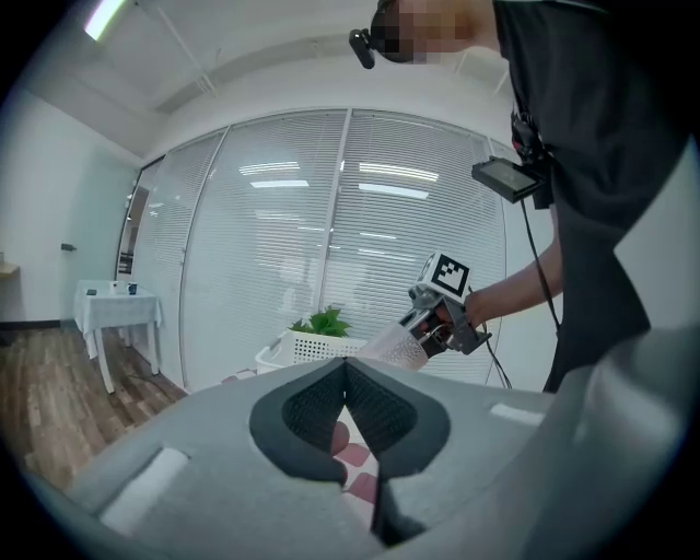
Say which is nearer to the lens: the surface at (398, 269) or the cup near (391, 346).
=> cup near (391, 346)
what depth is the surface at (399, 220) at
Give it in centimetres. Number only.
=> 87.8
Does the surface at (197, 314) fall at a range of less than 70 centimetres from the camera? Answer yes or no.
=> no
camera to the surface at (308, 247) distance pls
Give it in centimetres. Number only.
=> 89.5
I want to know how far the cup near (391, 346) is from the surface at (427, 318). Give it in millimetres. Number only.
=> 66
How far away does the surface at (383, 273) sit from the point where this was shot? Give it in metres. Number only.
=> 0.865
